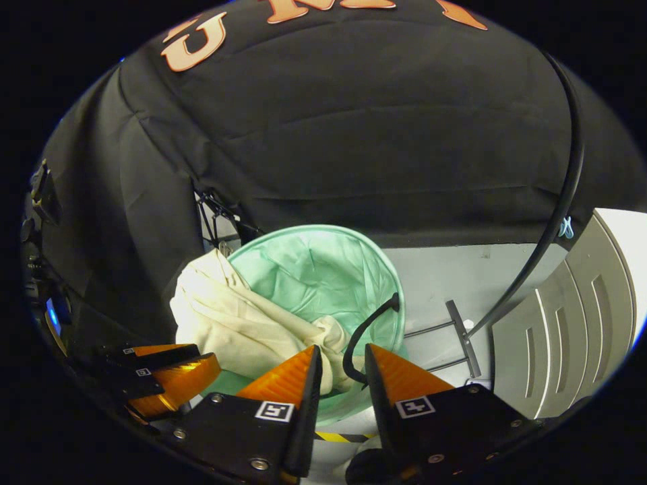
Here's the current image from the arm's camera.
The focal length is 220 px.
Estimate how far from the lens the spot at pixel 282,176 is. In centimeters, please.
That's 76.4 cm.

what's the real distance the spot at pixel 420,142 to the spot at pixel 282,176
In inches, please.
That's roughly 19.9 in.

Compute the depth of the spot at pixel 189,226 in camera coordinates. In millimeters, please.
Its depth is about 807 mm.

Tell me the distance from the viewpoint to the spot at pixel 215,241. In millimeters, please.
Roughly 958 mm from the viewpoint.

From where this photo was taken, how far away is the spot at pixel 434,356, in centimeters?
Somewhere near 57.8 cm.

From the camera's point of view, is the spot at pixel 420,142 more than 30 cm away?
yes

